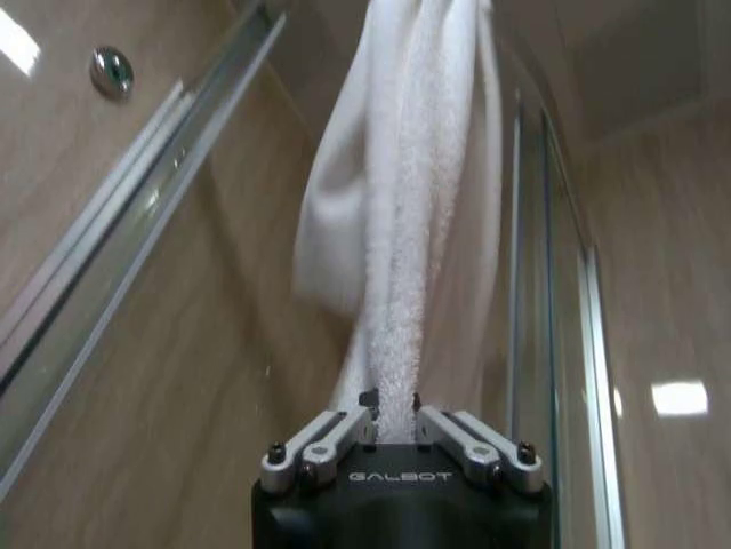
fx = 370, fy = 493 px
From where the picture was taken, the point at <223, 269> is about 1.09 metres away.
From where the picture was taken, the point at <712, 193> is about 0.91 metres away.
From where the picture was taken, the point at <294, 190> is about 1.37 metres away.
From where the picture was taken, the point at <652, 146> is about 1.06 metres away.
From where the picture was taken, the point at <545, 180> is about 0.76 metres away.
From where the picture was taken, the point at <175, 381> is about 0.91 metres away.
